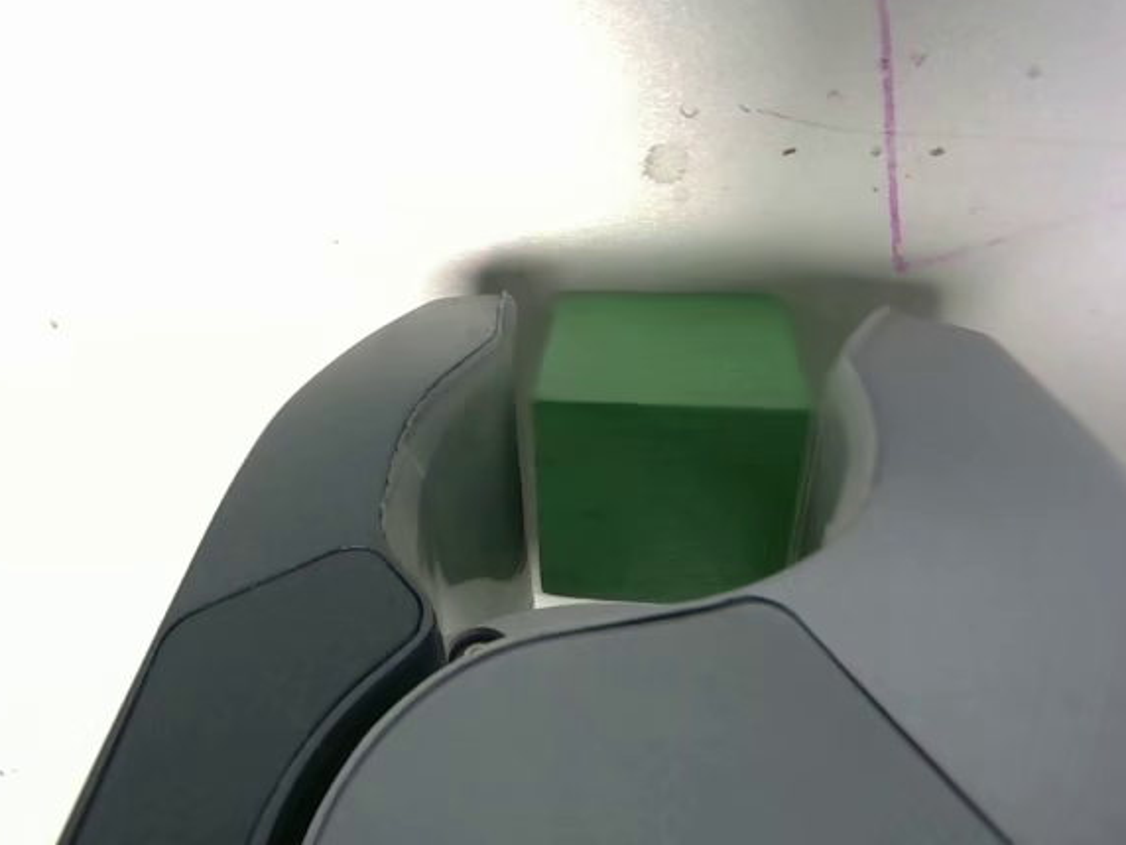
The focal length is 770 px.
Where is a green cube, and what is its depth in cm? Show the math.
Pixel: (672, 396)
Edge pixels: (536, 447), (808, 447)
Apparent size = 808 − 536 = 272 px
Real size ≈ 3.8 cm
Depth = focal length × real size / apparent size = 770 × 3.8 / 272 = 10.8 cm
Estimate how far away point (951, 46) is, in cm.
11.5
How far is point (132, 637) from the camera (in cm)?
22.4
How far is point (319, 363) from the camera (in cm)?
16.3
